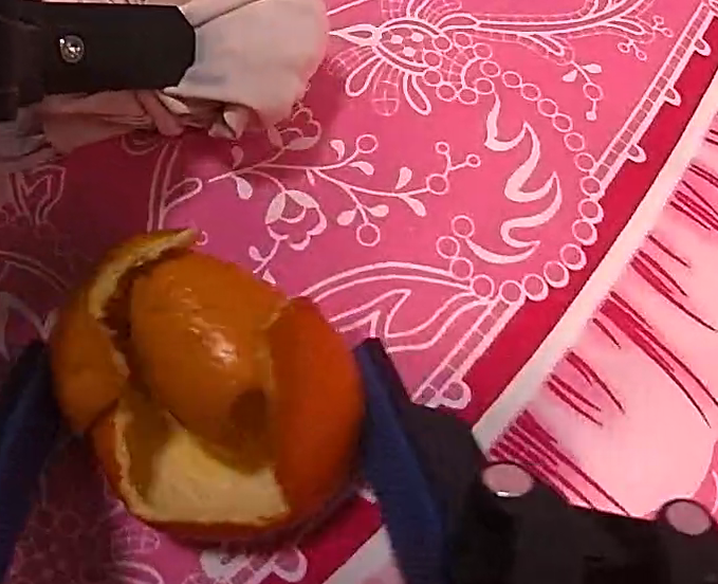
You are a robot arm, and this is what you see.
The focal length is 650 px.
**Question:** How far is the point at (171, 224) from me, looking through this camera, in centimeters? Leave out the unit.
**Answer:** 13.9

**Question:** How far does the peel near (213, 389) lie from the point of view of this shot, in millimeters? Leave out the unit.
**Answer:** 94

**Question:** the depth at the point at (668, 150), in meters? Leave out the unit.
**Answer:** 0.146

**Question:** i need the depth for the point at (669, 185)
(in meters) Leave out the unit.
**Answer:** 0.141

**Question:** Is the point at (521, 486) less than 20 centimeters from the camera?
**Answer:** yes

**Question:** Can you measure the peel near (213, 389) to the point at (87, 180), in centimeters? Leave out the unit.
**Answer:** 7.7

